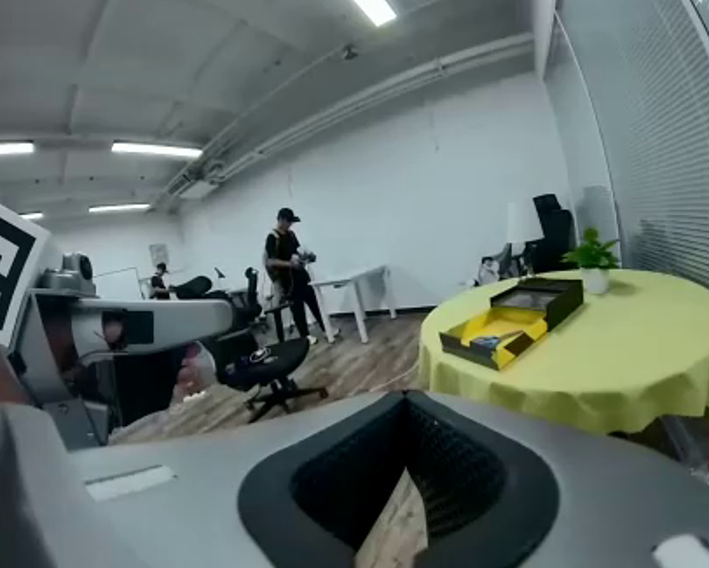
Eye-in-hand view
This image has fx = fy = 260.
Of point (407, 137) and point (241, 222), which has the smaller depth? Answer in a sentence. When point (407, 137) and point (241, 222) are compared by distance to the camera, the closer is point (407, 137).
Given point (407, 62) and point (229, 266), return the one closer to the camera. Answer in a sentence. Looking at point (407, 62) and point (229, 266), what sits nearer the lens is point (407, 62).
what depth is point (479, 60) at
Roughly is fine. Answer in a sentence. The photo places point (479, 60) at a depth of 6 feet.
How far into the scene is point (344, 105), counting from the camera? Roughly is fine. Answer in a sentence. Looking through the camera, point (344, 105) is about 9 feet away.
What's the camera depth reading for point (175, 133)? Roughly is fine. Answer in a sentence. Point (175, 133) is at a depth of 13 feet.
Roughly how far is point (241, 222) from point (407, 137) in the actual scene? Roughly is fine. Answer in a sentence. Point (241, 222) and point (407, 137) are 12 feet apart.
